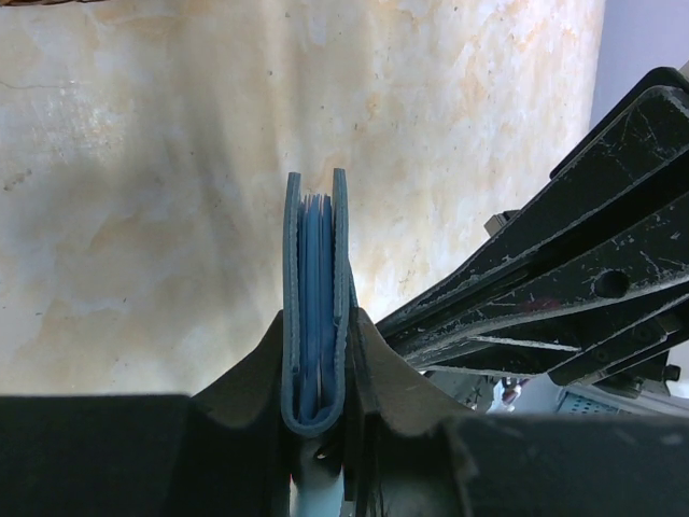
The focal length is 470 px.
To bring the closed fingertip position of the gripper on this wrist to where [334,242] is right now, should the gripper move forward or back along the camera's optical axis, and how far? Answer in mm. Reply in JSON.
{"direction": "back", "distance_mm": 35}

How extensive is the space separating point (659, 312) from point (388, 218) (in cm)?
16.2

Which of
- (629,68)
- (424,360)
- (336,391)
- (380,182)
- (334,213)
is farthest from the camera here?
(629,68)

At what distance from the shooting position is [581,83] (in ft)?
1.90

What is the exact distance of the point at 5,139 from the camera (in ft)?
0.41

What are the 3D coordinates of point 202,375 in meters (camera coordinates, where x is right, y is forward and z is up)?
(-0.061, 0.196, -0.050)

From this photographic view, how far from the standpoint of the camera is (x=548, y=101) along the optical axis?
49.3 cm

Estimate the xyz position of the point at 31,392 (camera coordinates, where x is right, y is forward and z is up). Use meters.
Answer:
(-0.099, 0.142, -0.043)

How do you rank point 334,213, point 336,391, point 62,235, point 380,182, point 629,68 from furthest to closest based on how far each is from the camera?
point 629,68 > point 380,182 > point 62,235 > point 334,213 > point 336,391

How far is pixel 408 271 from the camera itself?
0.32 meters

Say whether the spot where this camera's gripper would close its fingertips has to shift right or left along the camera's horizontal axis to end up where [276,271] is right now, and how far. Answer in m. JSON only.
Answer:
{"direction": "left", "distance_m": 0.026}

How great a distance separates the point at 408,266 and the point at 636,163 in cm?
19.1

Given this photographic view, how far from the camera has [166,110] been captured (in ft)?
0.53

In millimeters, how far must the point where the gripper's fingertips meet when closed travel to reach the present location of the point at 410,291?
189

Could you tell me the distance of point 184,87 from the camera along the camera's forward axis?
164mm

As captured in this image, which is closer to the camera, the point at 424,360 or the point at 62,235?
the point at 62,235

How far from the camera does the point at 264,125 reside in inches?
7.75

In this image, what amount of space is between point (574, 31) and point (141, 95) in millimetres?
526

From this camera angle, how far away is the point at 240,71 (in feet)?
0.60

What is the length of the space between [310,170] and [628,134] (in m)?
0.13

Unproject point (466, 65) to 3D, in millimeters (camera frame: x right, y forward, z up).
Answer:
(86, 332, 137)

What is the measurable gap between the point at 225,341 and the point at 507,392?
434 millimetres

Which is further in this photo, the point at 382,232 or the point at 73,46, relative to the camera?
the point at 382,232

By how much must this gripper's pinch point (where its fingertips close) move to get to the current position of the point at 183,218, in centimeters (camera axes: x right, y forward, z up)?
(-5.5, 2.5, 3.5)

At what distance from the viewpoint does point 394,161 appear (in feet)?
0.93

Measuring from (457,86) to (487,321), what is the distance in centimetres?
22.8

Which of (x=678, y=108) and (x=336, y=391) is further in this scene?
(x=678, y=108)
